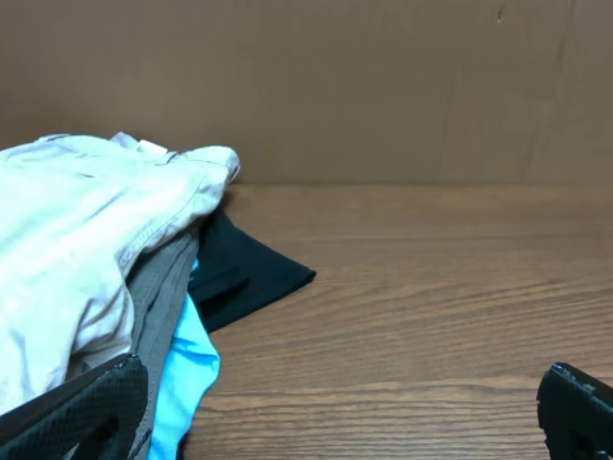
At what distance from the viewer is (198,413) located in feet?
0.94

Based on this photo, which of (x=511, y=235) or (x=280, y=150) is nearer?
(x=511, y=235)

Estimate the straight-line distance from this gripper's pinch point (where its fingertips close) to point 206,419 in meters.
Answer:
0.22

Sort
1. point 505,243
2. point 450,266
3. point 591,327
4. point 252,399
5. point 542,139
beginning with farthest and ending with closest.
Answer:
1. point 542,139
2. point 505,243
3. point 450,266
4. point 591,327
5. point 252,399

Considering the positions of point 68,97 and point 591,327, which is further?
point 68,97

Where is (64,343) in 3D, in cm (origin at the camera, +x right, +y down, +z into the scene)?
(-12.8, 6.0, 23.3)

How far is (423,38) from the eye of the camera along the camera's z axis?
51.9cm

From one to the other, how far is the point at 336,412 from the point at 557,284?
276 mm

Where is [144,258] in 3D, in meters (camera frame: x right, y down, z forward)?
(-0.127, 0.023, 0.342)

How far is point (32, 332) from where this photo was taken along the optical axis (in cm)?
23.6

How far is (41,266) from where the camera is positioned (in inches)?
12.90

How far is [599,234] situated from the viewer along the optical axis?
0.49 metres

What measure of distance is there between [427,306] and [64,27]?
519 millimetres

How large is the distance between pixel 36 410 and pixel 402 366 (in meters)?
0.28

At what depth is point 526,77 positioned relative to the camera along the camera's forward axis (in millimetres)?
546

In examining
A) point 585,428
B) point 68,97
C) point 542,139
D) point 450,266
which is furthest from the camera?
point 542,139

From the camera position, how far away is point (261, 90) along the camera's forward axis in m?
0.55

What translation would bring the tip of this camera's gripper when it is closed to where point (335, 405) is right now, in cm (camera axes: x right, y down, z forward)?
(1.2, 8.8, 19.3)

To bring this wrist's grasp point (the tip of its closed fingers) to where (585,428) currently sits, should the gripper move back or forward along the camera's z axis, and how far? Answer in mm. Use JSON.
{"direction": "back", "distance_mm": 21}

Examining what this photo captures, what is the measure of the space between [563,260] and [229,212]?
406 mm

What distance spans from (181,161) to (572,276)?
18.04 inches

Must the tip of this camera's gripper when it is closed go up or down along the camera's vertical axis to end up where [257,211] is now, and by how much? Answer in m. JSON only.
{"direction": "up", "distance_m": 0.058}

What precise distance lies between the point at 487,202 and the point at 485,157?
81mm

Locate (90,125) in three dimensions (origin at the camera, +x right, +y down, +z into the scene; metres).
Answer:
(-0.284, -0.138, 0.576)

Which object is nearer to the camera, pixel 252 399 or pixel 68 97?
pixel 252 399

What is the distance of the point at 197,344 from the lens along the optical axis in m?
0.32

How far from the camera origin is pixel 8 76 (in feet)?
1.78
